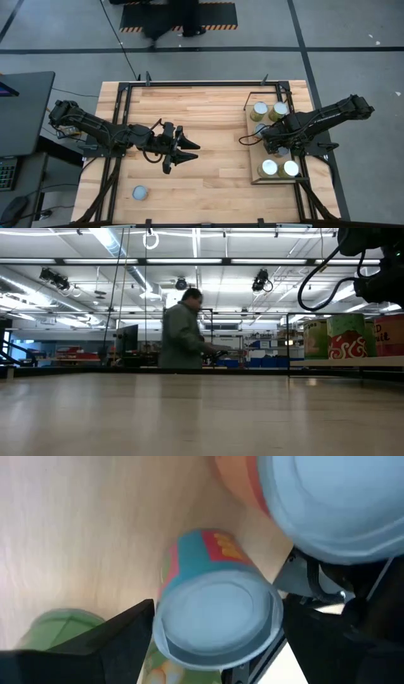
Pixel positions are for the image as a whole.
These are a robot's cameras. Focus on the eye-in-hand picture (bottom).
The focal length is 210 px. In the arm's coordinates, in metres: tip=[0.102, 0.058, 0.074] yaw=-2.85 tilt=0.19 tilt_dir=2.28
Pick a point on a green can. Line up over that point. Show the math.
Green can: pixel (57, 627)
Spot straight below the gripper: (221, 606)
Offset right in the picture ≈ -0.106 m
Offset up in the picture ≈ -0.030 m
Picture right, in the arm's axes = (cos(yaw), sin(yaw)) = (cos(-2.85), sin(-2.85)) = (-0.958, -0.287)
Picture up, in the arm's axes = (-sin(yaw), cos(yaw)) = (0.287, -0.958)
Move = offset right * picture right + offset up * picture up = -0.106 * (-0.958, -0.287) + (-0.030) * (0.287, -0.958) = (0.093, 0.059) m
Goal = tip + move = (0.102, 0.058) + (0.093, 0.059) = (0.195, 0.117) m
Length of the move = sqrt(0.093^2 + 0.059^2) = 0.110 m
Lined up before the move (within 0.02 m)? 0.110 >= 0.02, so no
